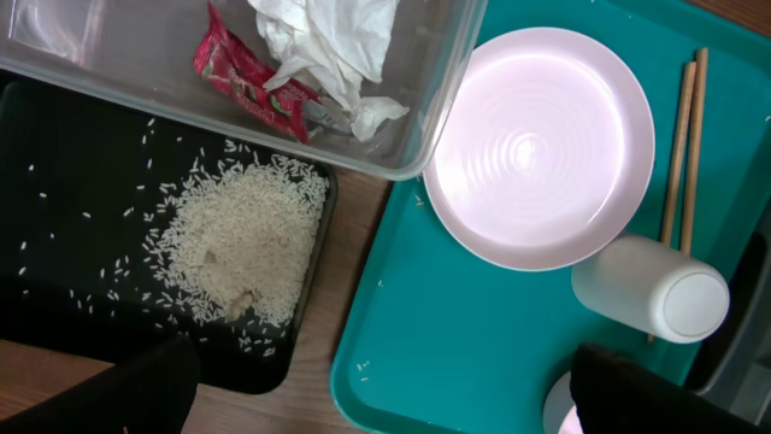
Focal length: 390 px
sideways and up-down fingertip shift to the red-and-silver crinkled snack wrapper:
100 mm to the left, 50 mm up
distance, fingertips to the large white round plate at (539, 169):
269 mm
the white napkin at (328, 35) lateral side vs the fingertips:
Left
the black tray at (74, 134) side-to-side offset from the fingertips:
237 mm to the left
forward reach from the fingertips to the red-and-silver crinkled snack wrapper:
192 mm
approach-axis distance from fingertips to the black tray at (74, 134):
219 mm
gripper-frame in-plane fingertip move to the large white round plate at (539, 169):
125 mm to the right, 33 mm down
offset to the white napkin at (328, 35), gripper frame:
38 mm to the left, 67 mm up, 204 mm forward
